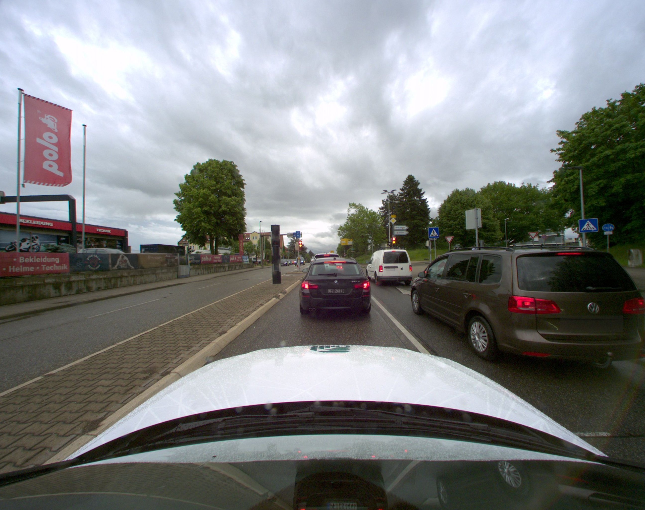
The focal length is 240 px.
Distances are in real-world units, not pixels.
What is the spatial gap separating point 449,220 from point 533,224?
20232 mm

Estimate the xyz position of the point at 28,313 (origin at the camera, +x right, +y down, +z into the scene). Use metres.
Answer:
(-10.12, 2.00, 8.20)

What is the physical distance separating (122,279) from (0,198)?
94.2 ft

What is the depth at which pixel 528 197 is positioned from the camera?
6026cm

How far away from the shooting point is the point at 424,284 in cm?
566

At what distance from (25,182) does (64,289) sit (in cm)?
495

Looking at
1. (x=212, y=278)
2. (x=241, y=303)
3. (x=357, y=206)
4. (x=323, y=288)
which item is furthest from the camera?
(x=357, y=206)

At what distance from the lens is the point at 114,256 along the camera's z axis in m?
14.5

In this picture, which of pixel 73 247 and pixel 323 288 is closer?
pixel 323 288

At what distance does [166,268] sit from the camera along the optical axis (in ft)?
62.3

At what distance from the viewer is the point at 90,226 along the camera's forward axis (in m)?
29.7

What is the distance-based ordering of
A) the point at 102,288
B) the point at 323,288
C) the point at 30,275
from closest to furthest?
the point at 323,288 < the point at 30,275 < the point at 102,288

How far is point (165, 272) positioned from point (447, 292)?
20.5 metres

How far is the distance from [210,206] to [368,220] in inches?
1203

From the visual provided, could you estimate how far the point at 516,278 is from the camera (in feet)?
11.9

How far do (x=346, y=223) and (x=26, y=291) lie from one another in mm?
49430

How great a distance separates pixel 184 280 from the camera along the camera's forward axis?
1890 centimetres

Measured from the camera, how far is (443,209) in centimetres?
5307

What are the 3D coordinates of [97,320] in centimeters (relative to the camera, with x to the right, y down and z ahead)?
(-624, 178, 655)

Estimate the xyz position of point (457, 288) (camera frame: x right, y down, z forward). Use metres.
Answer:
(2.18, 0.58, 4.02)

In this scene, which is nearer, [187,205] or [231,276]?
[231,276]

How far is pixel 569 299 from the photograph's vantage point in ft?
9.42

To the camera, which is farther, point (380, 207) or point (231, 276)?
point (380, 207)
